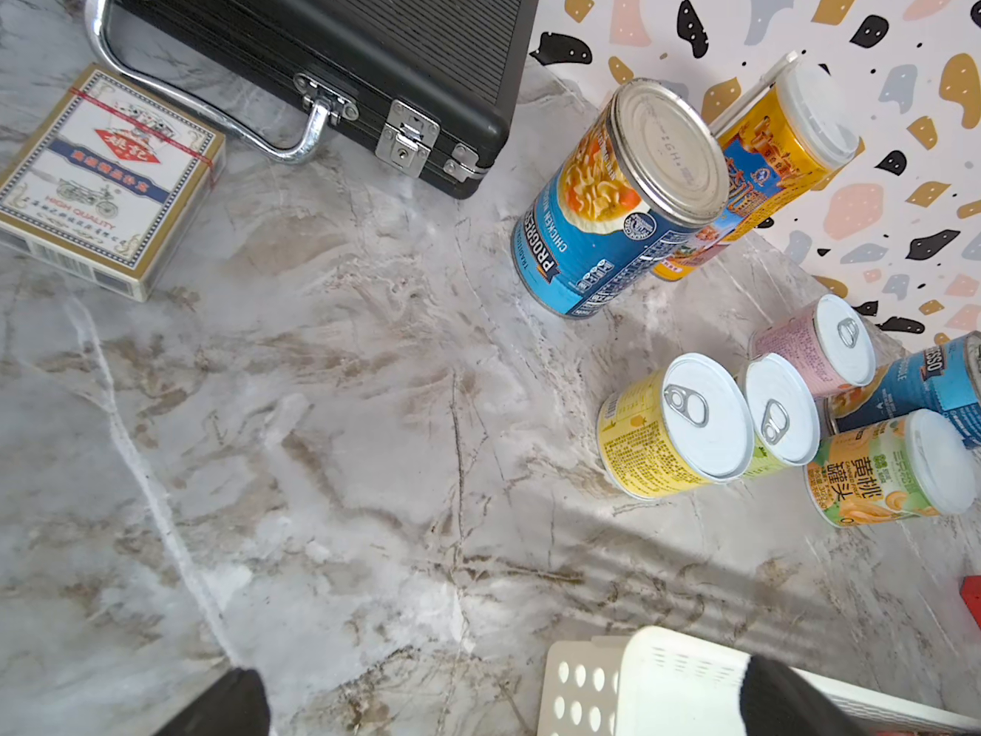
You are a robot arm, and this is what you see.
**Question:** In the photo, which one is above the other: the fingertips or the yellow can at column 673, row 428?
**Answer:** the yellow can at column 673, row 428

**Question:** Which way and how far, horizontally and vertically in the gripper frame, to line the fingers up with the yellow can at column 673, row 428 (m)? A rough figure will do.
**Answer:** 0.10 m to the right, 0.05 m down

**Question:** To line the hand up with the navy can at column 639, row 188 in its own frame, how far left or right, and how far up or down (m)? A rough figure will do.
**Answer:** 0.07 m to the right, 0.07 m up

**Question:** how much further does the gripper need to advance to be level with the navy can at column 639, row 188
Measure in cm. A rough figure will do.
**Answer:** 21 cm

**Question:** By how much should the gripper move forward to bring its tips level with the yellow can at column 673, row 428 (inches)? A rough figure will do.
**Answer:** 7 in

